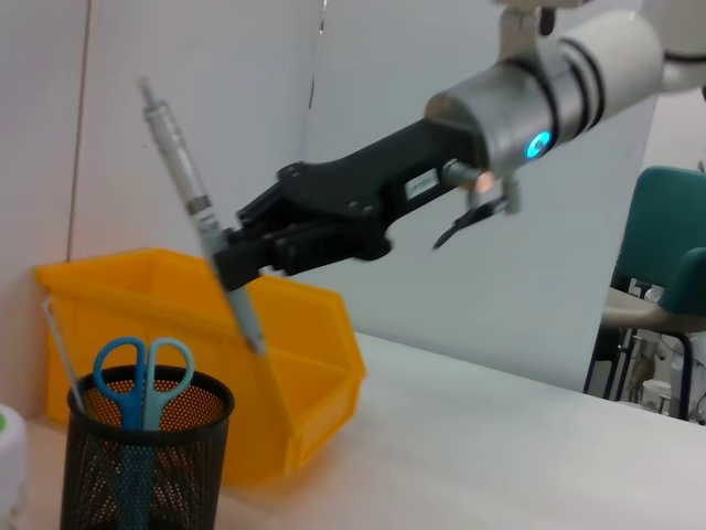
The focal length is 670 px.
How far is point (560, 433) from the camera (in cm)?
64.6
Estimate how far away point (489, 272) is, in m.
0.818
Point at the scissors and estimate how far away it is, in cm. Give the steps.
Location: (140, 413)
Endpoints: (96, 383), (189, 383)
Size in pixels = 189 - 96 = 93 px
Real size ≈ 4.7 cm
Distance from the camera = focal length × real size / size in pixels = 670 × 4.7 / 93 = 33.9 cm
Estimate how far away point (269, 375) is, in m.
0.427
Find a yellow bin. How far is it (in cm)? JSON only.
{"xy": [302, 374], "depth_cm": 55.4}
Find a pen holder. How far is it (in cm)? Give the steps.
Location: (128, 479)
Endpoints: (66, 451), (224, 451)
Size in pixels = 224 - 66 = 158 px
Real size ≈ 7.5 cm
Distance from the camera = focal length × real size / size in pixels = 670 × 7.5 / 158 = 31.8 cm
